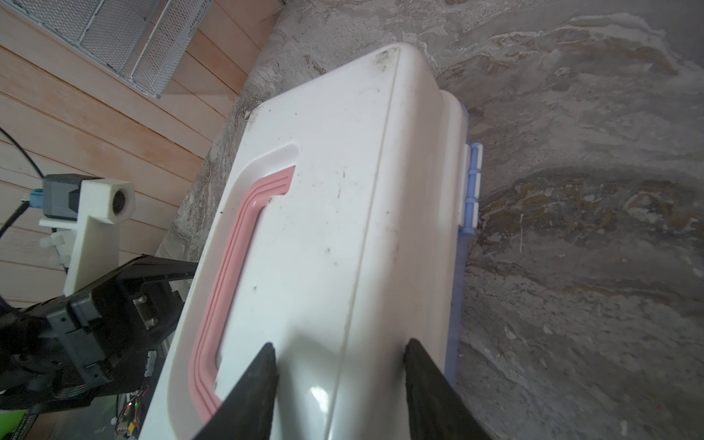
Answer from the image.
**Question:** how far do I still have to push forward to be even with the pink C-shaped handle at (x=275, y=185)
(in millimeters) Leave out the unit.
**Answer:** 76

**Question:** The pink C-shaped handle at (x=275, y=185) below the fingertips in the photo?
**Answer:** no

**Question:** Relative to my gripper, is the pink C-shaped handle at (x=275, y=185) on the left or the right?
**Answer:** left

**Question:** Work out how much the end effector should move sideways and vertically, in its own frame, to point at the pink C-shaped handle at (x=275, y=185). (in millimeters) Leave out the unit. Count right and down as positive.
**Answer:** -34, -37

